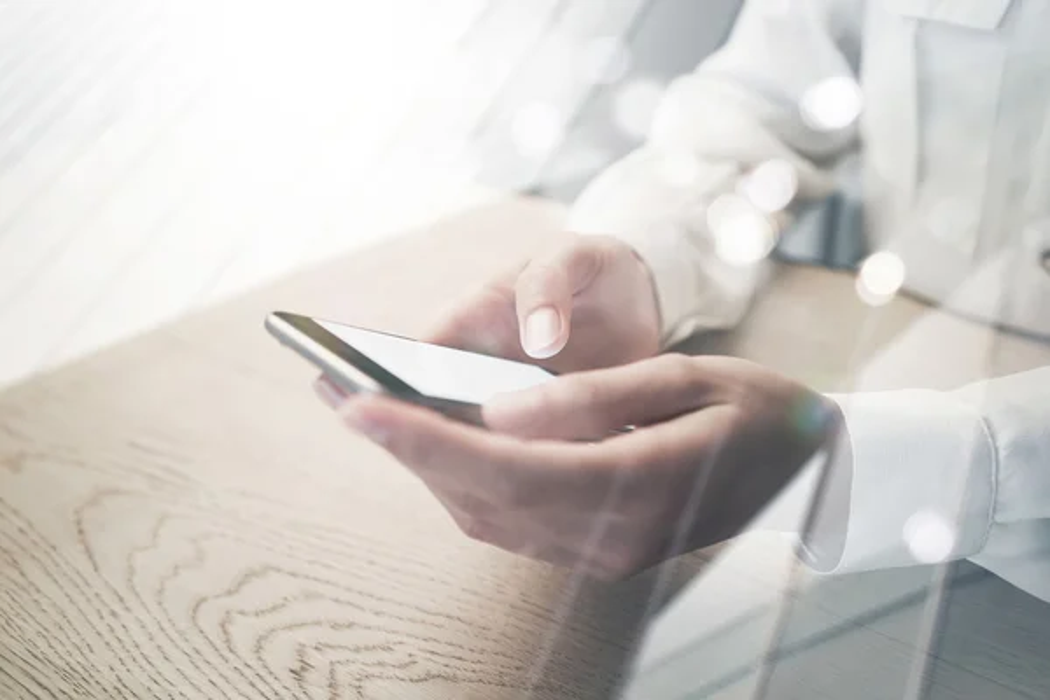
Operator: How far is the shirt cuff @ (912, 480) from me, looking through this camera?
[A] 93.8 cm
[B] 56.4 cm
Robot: [B]
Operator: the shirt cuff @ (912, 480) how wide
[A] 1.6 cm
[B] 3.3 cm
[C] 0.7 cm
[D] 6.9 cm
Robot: [D]
